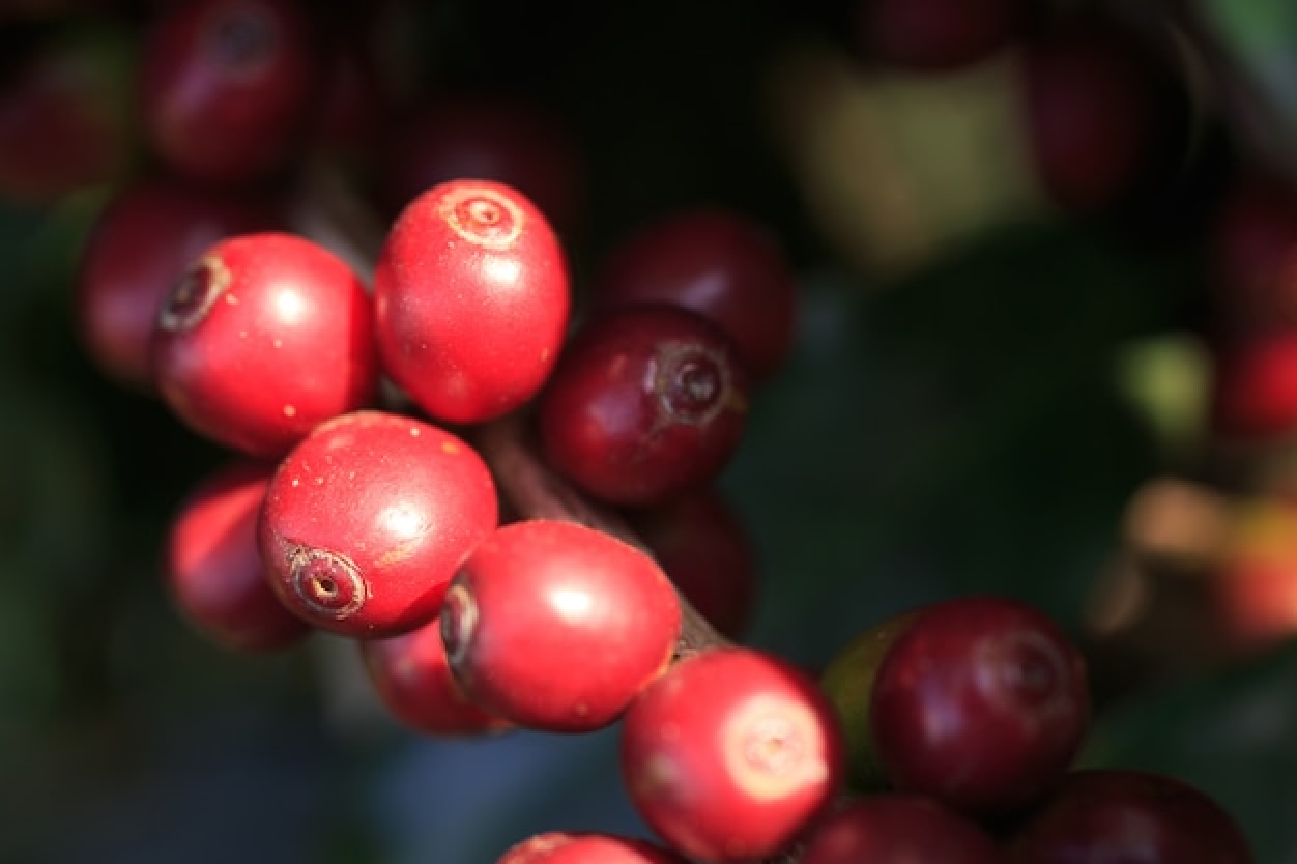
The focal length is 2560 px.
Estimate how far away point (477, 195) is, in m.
0.16
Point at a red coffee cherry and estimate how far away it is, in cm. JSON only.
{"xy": [471, 301], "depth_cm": 15.8}
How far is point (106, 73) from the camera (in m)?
0.21
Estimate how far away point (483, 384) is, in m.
0.16
